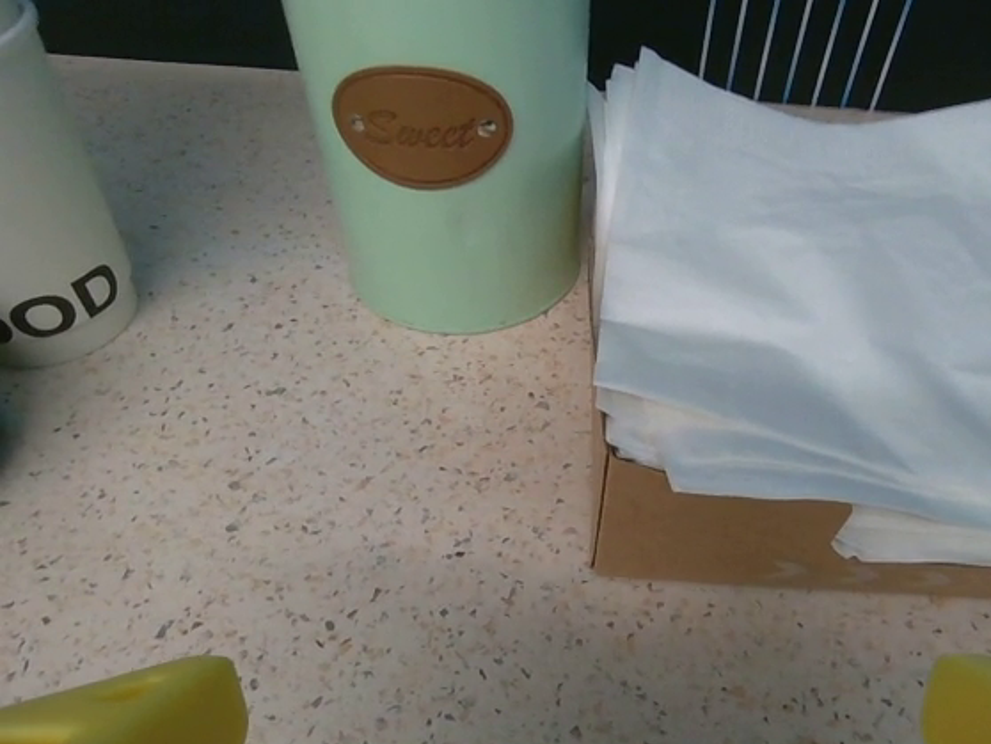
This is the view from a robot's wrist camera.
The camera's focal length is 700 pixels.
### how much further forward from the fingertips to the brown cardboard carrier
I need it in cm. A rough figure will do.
9 centimetres

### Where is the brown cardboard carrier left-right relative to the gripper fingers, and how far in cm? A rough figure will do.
right: 2 centimetres

